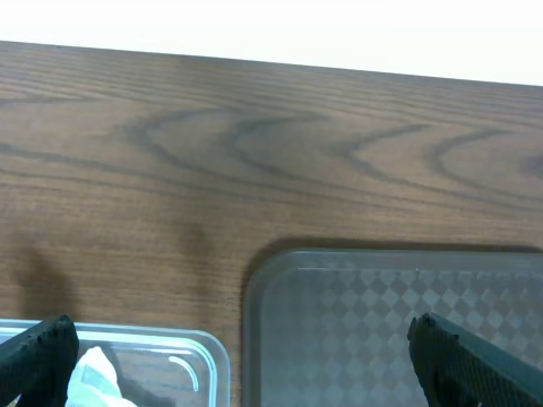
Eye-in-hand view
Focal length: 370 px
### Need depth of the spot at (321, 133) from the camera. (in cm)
37 centimeters.

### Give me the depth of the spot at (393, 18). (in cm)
35 centimeters.

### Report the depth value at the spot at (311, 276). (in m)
0.31 meters.

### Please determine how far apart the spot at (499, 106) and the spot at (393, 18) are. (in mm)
162 millimeters.

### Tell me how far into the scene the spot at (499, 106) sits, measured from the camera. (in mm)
411 millimeters.

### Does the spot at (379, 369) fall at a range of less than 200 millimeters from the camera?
No.

